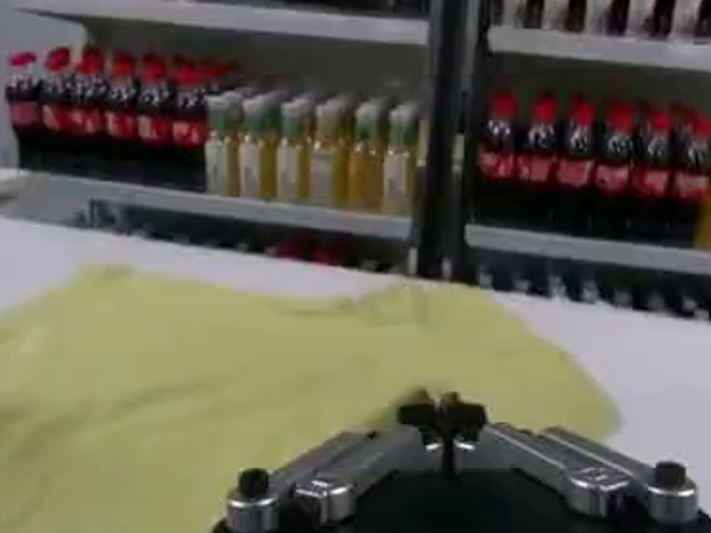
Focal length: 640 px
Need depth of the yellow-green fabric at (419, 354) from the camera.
Maybe 54.6 cm.
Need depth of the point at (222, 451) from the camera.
Maybe 40.7 cm.
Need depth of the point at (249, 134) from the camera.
Maybe 127.6 cm.
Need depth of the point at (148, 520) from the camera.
Maybe 34.9 cm.
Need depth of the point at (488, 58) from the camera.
Maybe 111.7 cm.
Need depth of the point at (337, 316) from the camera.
Maybe 61.3 cm.
